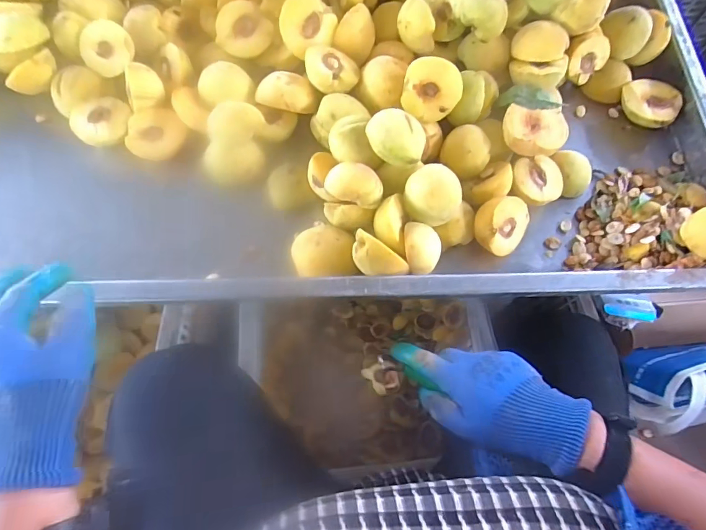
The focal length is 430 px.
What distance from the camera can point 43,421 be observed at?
30.5 centimetres

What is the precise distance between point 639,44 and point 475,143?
30.9 centimetres

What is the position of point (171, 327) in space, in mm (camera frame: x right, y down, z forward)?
(-259, 90, 636)

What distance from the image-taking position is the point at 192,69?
22.56 inches

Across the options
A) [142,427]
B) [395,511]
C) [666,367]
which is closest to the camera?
[395,511]

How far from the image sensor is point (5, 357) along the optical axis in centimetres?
31.0

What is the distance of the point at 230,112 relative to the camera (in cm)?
50.1

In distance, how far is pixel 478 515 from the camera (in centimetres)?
26.7

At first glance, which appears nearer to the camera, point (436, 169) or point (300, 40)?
point (436, 169)

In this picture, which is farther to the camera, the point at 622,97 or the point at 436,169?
the point at 622,97

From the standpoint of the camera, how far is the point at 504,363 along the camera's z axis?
38.6cm

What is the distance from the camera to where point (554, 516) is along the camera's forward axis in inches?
10.32

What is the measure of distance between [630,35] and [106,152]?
719mm

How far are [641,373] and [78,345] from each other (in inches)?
25.82

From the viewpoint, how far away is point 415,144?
0.475m

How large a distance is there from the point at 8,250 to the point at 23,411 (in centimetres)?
29.5

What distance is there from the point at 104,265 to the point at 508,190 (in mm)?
472

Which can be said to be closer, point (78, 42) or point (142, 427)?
point (142, 427)

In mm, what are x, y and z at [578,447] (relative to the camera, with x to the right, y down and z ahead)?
(181, 146, 332)

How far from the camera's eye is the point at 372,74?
53.6 cm

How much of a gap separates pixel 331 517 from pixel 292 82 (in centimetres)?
46.0

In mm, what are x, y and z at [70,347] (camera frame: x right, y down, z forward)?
(-207, 61, 331)

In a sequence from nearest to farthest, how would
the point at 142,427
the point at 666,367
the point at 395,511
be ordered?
1. the point at 395,511
2. the point at 142,427
3. the point at 666,367
